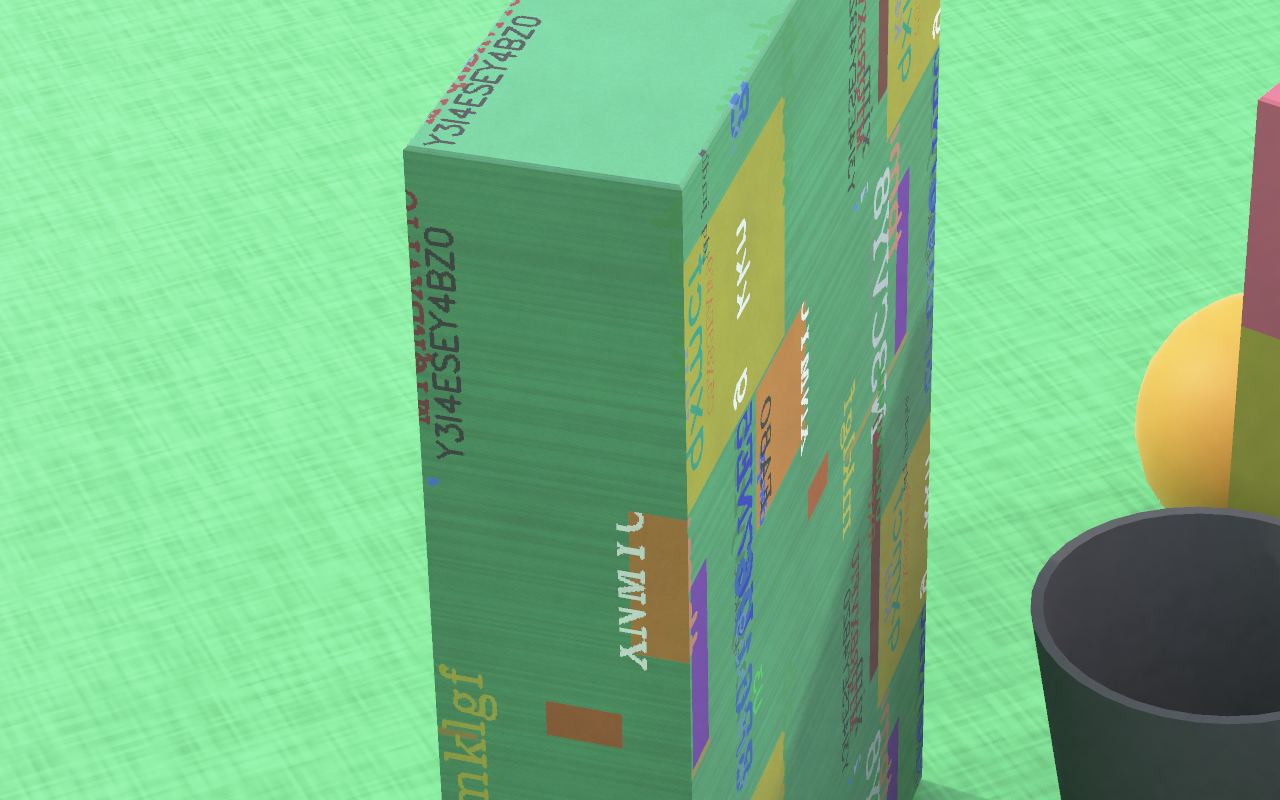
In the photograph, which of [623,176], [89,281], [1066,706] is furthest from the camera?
[89,281]

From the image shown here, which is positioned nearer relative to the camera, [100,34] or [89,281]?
[89,281]

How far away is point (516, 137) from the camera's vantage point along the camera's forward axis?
75.6cm

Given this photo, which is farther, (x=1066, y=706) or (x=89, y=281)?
(x=89, y=281)

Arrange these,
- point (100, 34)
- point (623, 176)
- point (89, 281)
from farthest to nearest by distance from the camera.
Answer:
1. point (100, 34)
2. point (89, 281)
3. point (623, 176)

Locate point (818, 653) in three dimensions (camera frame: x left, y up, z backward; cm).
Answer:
(-4.0, -5.7, -91.2)

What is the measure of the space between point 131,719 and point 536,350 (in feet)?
1.141

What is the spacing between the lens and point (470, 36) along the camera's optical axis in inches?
55.04

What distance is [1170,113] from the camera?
134.4 cm

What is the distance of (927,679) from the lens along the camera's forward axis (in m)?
1.091

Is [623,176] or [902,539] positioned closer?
[623,176]

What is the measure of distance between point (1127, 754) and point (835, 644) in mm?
83

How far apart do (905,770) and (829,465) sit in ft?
0.534

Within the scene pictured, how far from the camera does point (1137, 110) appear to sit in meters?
1.346

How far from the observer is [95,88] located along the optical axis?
4.503 feet

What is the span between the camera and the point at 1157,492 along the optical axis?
3.677 feet

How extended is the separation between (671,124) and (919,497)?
10.08 inches

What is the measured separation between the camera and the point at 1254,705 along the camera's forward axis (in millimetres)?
1030

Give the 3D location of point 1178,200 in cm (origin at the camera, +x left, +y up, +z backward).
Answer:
(-17.2, 6.4, -129.7)

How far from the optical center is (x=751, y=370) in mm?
811

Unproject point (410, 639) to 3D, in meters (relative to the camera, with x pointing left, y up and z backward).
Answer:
(0.063, -0.066, -1.111)

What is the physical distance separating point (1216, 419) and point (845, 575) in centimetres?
20.2

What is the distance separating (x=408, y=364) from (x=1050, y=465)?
0.198 m
